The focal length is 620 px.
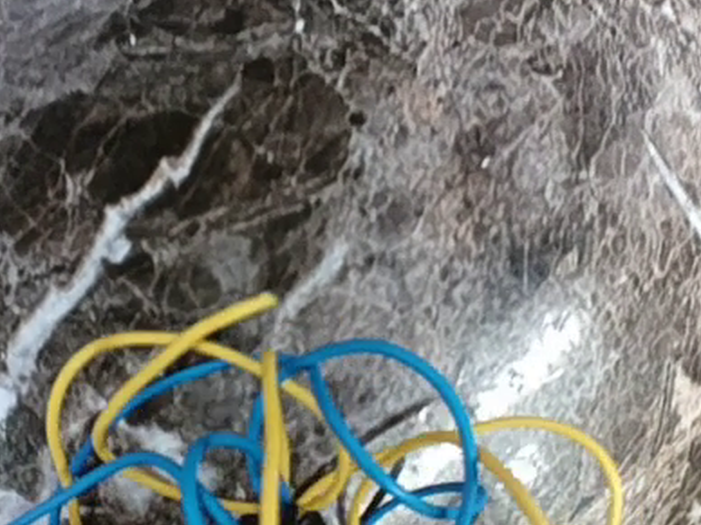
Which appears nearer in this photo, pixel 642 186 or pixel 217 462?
pixel 217 462

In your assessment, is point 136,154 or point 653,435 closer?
point 136,154

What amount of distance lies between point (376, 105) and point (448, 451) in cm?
6.8

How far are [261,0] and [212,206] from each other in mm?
43

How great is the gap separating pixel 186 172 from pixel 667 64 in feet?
0.403

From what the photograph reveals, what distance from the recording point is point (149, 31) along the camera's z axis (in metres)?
0.106

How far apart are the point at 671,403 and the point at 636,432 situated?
0.040ft

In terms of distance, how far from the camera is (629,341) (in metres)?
0.129

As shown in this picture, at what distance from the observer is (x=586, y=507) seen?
12.3 centimetres

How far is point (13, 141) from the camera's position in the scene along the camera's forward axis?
9.8 centimetres

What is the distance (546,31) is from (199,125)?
8.2cm

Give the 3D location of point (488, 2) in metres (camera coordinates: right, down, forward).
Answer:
(0.032, -0.057, 0.128)

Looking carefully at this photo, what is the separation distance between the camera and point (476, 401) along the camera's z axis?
0.385 feet

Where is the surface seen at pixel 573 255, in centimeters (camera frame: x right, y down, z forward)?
(4.8, -0.1, 12.7)

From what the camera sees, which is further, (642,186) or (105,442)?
(642,186)

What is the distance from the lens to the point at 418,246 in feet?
0.384

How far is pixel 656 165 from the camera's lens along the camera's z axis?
0.448 feet

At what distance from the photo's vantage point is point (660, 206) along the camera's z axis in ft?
0.444

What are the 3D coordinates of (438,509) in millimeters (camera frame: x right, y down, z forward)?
(15, 39, 93)

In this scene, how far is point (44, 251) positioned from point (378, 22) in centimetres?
7.9

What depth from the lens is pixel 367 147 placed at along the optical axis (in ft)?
0.381
